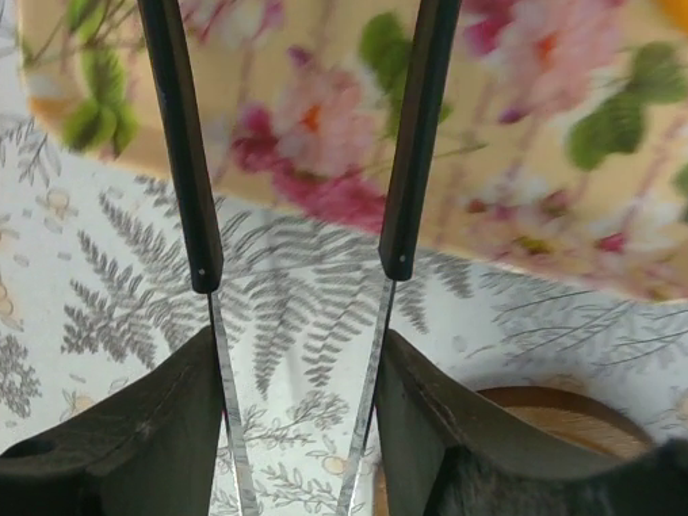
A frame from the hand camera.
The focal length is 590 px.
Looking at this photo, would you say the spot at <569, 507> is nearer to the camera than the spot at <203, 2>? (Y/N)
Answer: Y.
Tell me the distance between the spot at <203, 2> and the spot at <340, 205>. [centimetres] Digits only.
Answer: 6.9
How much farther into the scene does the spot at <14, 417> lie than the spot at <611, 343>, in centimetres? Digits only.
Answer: 4.5
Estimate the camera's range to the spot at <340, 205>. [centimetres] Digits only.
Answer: 17.3
